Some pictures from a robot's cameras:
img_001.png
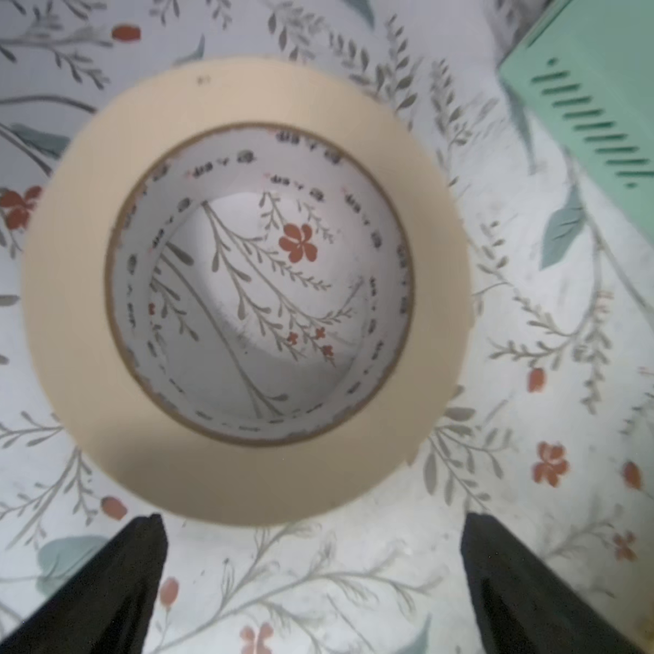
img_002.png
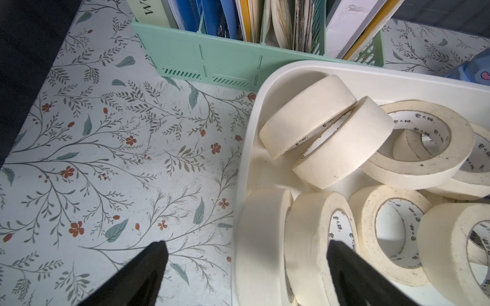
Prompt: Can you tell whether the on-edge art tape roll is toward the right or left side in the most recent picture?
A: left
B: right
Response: B

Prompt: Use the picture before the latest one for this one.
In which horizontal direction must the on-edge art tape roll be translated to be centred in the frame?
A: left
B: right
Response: B

